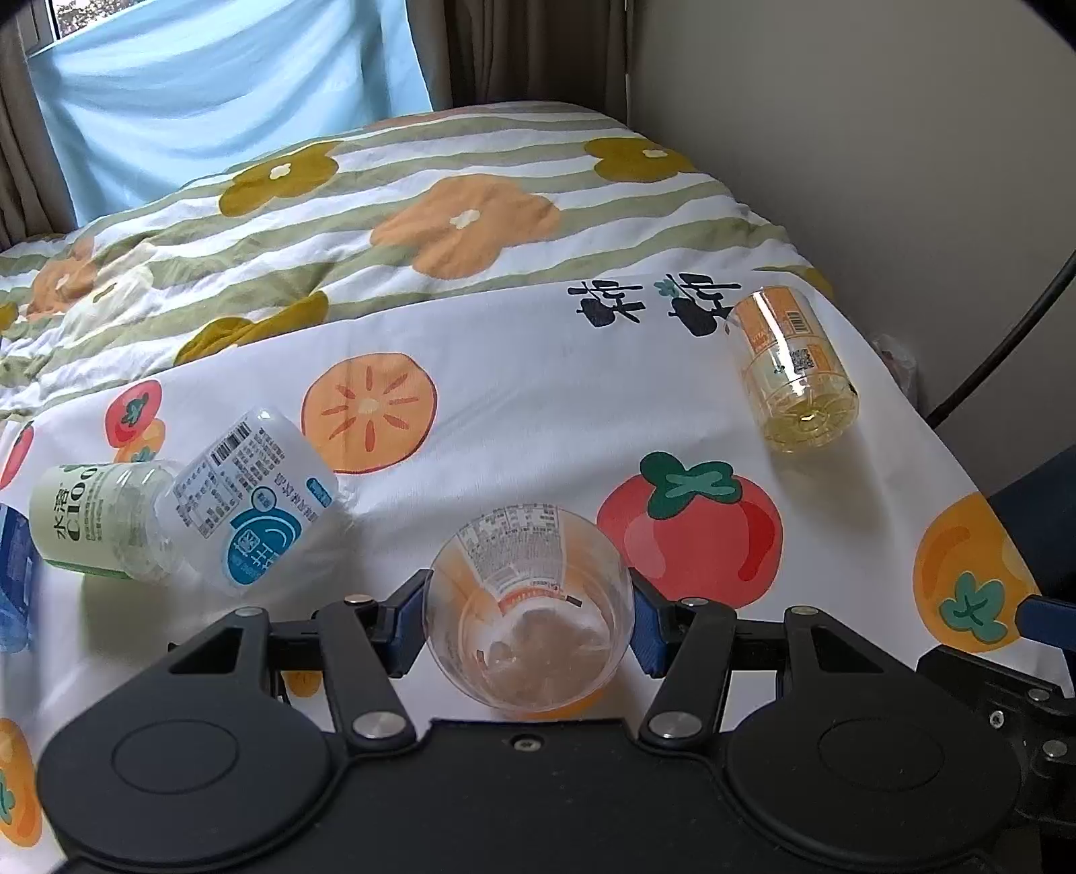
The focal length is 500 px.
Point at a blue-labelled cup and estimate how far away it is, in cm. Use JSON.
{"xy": [255, 497], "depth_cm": 18.5}
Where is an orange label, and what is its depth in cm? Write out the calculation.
Location: (545, 595)
Edges: (498, 605), (559, 587)
Size in pixels = sqrt((559 - 498)^2 + (605 - 587)^2) = 64 px
Actual size ≈ 1.6 cm
Distance from the camera = focal length * actual size / size in pixels = 500 * 1.6 / 64 = 12.5 cm
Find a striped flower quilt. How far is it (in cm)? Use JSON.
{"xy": [437, 202], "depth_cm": 71.9}
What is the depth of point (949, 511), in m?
0.19
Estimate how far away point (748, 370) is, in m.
0.26
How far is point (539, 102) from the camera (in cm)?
102.7
